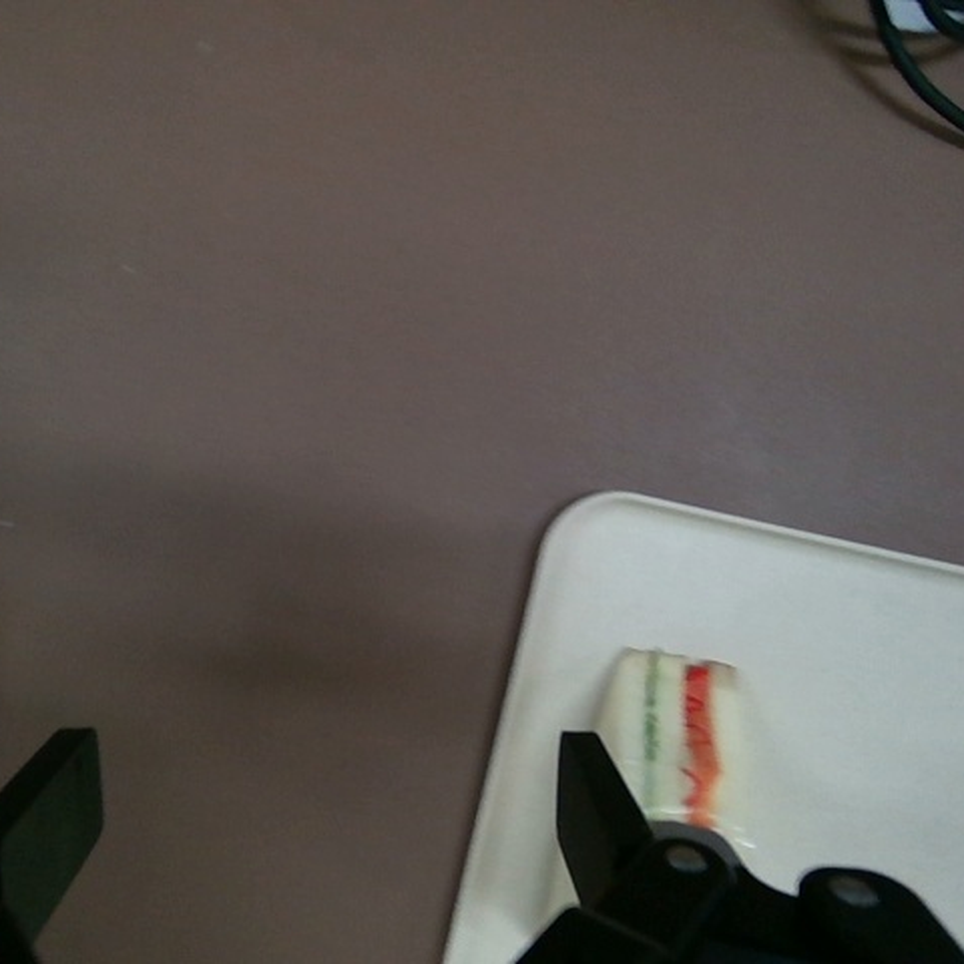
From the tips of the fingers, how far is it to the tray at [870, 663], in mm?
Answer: 281mm
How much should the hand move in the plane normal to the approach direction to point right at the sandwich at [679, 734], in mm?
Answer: right by 130mm, then down by 71mm
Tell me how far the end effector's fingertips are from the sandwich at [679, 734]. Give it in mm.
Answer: 206mm
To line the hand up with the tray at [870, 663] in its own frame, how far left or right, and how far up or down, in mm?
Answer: right by 221mm, then down by 51mm
